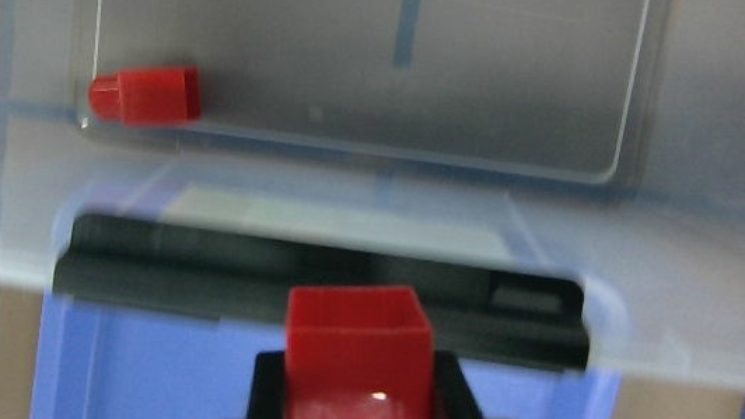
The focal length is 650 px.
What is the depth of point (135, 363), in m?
0.41
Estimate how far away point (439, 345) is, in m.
0.21
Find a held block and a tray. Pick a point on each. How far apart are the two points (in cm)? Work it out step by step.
Held block: at (357, 373), depth ≈ 14.2 cm
Tray: at (139, 373), depth ≈ 40.8 cm
Offset across the image ≈ 15.1 cm
Depth offset = 40.8 − 14.2 = 26.6 cm
Total distance = √(offset across the image² + depth offset²) = √(15.1² + 26.6²) = 30.6 cm
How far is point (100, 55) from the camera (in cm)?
37.9
